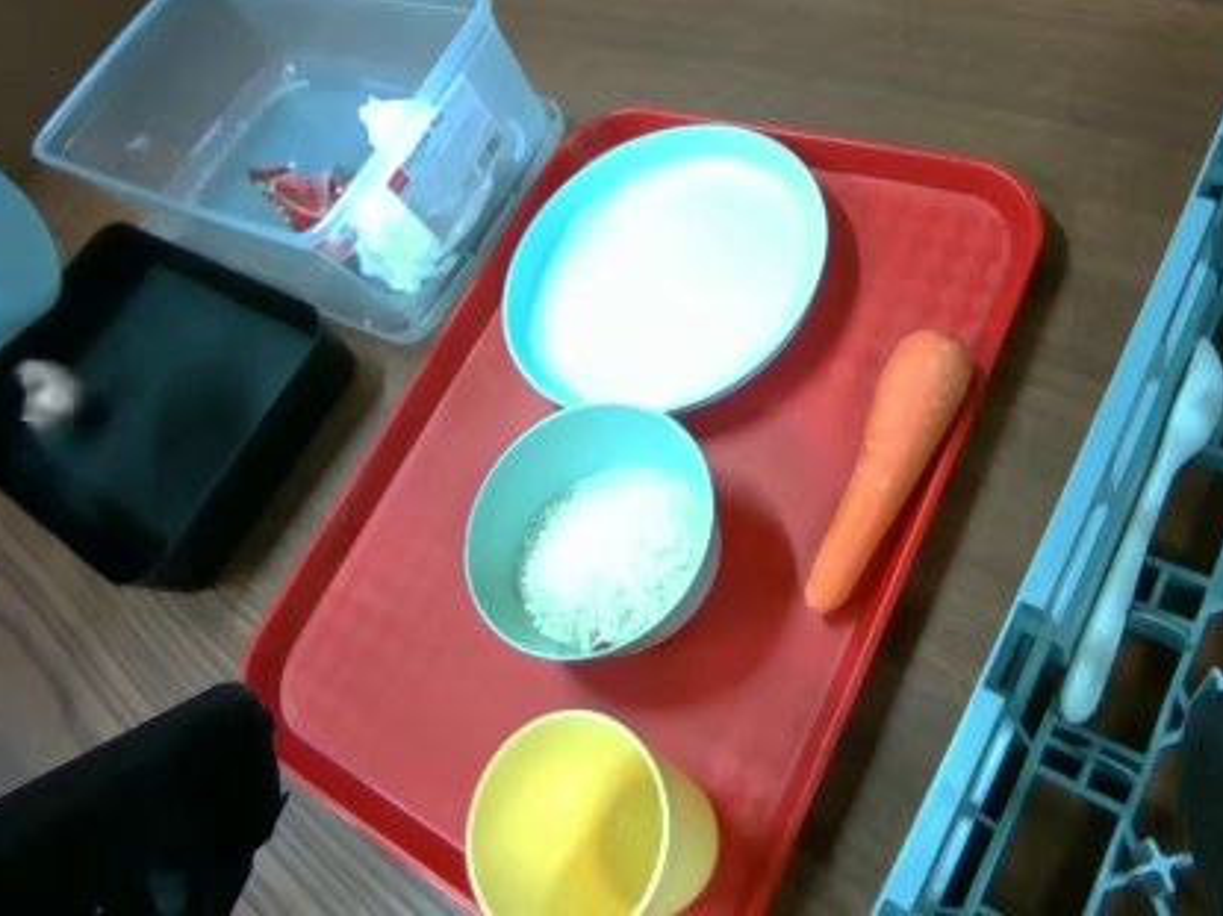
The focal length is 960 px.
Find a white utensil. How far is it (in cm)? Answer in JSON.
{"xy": [1200, 387], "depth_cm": 36.2}
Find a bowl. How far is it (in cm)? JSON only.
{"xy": [599, 440], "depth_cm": 45.4}
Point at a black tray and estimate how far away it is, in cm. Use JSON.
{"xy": [207, 357], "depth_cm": 62.1}
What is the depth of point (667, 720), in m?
0.41
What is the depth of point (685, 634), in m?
0.43
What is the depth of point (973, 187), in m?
0.48
